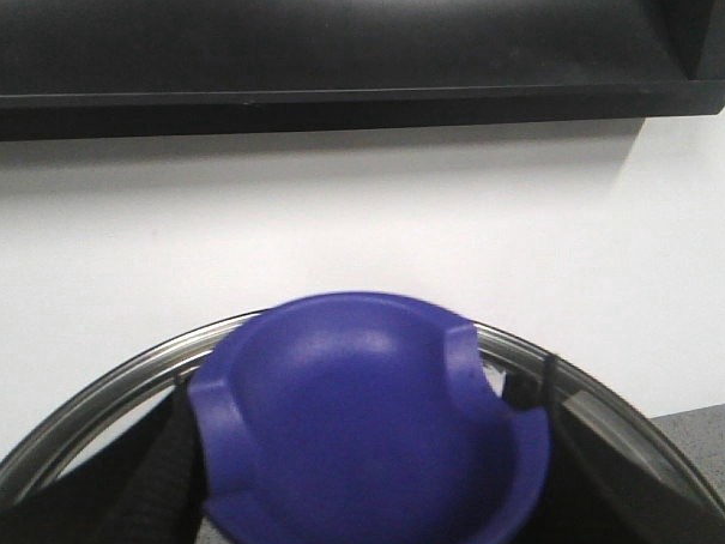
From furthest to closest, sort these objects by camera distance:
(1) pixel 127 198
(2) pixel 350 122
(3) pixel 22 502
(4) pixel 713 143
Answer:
(4) pixel 713 143, (1) pixel 127 198, (2) pixel 350 122, (3) pixel 22 502

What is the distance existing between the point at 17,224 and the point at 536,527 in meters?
0.364

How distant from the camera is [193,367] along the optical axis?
0.174 meters

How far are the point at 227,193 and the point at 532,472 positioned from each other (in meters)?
0.331

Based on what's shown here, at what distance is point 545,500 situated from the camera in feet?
0.296

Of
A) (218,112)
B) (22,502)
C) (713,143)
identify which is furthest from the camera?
(713,143)

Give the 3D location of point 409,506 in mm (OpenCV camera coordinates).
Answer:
(8, 39, 102)

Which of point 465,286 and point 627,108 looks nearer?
point 627,108

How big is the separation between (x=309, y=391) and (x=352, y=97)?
238 mm

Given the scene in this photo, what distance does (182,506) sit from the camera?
8.9cm

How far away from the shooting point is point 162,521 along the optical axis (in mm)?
80

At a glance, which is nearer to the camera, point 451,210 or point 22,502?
point 22,502

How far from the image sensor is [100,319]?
396 millimetres

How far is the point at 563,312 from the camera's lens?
493mm

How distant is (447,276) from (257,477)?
0.369 metres

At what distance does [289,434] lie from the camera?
0.362 ft

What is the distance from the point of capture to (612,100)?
0.375 metres

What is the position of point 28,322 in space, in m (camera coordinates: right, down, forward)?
(-0.214, 0.032, 0.385)

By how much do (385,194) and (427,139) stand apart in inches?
1.95

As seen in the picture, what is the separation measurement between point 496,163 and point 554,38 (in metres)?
0.094

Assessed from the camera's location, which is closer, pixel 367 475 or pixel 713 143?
pixel 367 475

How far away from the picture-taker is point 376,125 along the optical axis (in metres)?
0.339

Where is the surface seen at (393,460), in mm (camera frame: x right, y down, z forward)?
(6, 34, 110)
